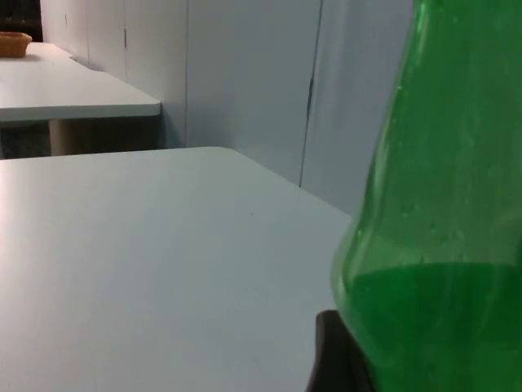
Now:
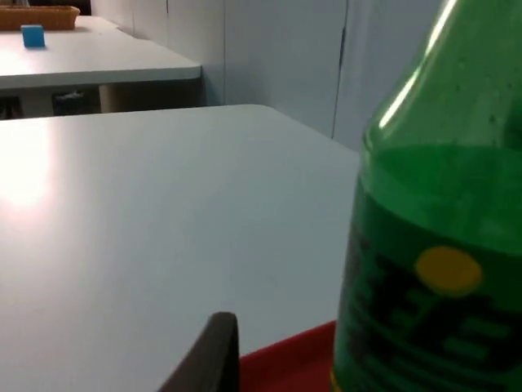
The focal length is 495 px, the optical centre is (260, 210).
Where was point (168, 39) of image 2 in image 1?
[125, 73]
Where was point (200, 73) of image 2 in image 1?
[159, 111]
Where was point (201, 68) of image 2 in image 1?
[161, 105]
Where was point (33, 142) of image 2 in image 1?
out of view
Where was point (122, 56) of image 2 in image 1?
[77, 90]
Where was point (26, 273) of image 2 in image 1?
out of view
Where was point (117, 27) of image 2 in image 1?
[71, 56]
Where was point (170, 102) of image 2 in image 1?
[126, 137]
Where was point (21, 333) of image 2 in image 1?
out of view
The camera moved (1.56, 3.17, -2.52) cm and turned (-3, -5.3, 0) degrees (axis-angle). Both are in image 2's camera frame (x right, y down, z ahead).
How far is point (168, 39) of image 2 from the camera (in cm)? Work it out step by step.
Match in image 1: (125, 73)
Lens distortion: small
With the camera's turn undone = (125, 73) rotated by (3, 5.3, 0) degrees = (171, 48)
Parallax in y = 48 − 39 = 9 px, too small to triangulate
Estimated depth ≈ 131.0 cm
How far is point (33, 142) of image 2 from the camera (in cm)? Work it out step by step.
Match in image 1: out of view, so can't triangulate
Estimated depth ≈ 61.1 cm
